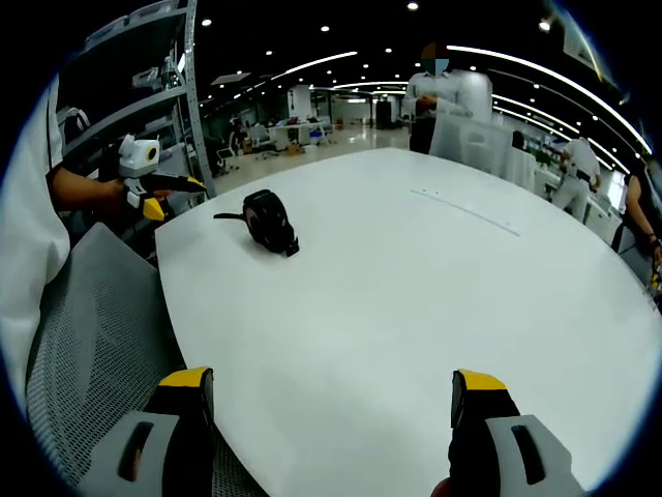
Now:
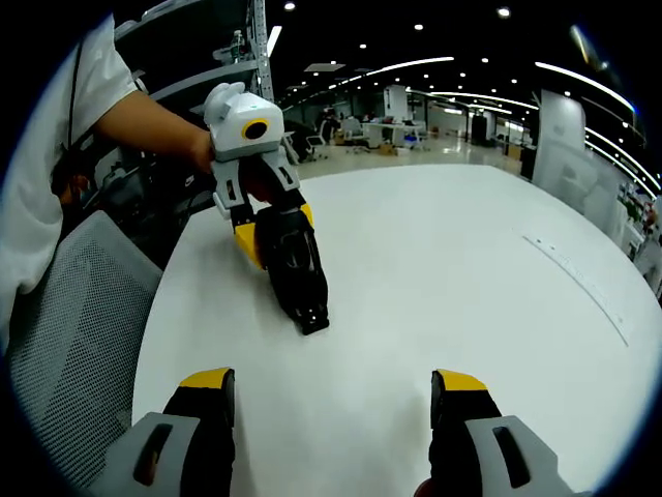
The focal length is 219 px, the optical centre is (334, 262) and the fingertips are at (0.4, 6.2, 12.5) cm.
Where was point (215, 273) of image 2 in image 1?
[203, 264]
